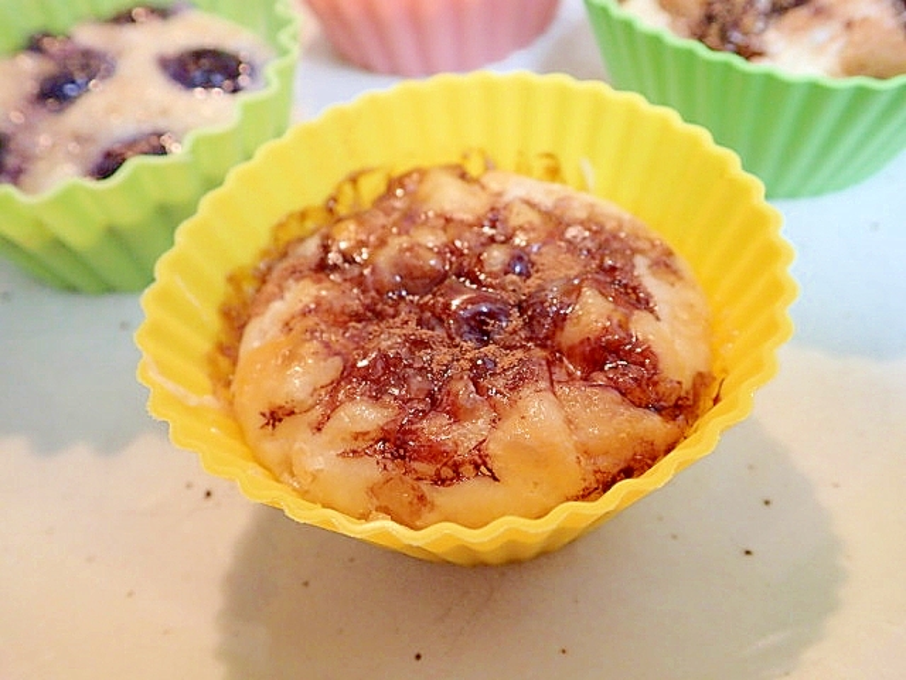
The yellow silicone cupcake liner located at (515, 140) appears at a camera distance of 17 centimetres.
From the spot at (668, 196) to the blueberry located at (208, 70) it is 7 centimetres.
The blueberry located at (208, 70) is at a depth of 19 centimetres.
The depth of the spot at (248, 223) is 16 centimetres.
